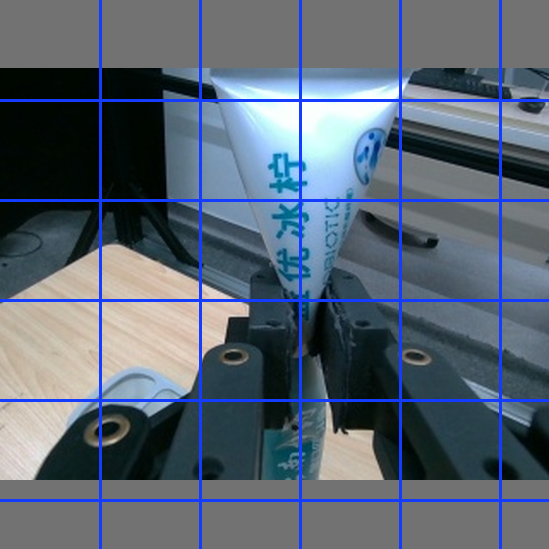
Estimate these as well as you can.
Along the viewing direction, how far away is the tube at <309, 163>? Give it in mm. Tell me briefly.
74 mm.
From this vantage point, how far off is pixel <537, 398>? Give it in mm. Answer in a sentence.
It's 1203 mm away.
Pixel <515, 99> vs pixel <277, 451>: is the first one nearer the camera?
No
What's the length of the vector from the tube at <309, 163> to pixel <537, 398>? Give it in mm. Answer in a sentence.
The distance is about 1469 mm.
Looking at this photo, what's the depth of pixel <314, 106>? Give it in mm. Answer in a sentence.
The camera is 71 mm from pixel <314, 106>.
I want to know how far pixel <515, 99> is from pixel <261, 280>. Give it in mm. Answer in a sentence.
They're about 1490 mm apart.
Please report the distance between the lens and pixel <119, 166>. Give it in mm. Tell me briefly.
Roughly 1350 mm.
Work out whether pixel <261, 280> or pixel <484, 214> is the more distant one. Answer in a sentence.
My answer is pixel <484, 214>.
